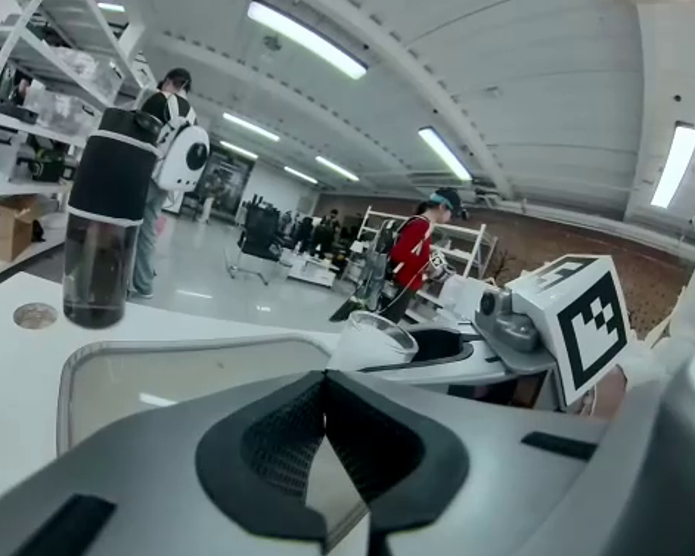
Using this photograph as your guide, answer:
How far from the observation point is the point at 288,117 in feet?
11.879

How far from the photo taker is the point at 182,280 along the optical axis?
1.931 m

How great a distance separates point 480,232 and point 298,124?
3.921m

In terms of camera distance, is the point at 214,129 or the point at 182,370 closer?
the point at 182,370

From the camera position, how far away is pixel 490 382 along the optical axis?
115 millimetres

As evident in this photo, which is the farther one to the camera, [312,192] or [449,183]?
[312,192]

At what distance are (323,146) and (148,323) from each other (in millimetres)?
5400

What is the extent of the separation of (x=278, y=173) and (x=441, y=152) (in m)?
3.585

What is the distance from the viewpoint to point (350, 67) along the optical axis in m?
1.578

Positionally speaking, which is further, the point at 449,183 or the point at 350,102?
the point at 449,183

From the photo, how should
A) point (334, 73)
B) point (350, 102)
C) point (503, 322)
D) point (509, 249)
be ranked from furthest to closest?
point (509, 249) → point (350, 102) → point (334, 73) → point (503, 322)

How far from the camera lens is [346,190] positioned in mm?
5117

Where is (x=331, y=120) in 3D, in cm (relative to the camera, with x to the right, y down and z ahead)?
(-22.9, -264.6, 321.0)

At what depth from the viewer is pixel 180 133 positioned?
97.5 cm

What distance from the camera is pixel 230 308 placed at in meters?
1.921

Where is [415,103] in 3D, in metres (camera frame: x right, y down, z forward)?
(0.912, -2.178, 2.315)

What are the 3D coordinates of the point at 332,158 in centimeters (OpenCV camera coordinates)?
(-30.1, -271.5, 463.5)

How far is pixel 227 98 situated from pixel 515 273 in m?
6.234

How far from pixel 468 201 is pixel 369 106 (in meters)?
2.565

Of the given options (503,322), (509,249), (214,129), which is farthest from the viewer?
(214,129)

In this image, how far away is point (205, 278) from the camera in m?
2.257

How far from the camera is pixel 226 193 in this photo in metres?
4.391

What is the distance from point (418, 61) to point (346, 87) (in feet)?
3.867
